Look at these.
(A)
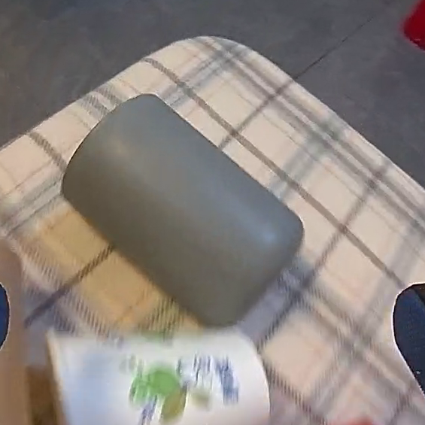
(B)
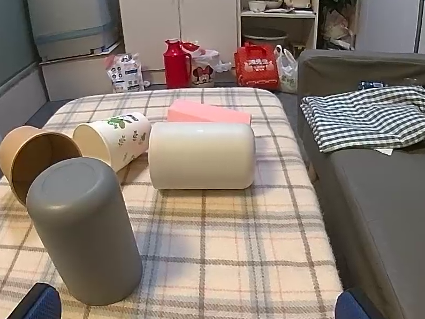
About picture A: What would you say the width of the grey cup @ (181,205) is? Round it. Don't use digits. seven centimetres
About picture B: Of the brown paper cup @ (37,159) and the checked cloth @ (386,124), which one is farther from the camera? the checked cloth
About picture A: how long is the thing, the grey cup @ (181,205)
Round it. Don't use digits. ten centimetres
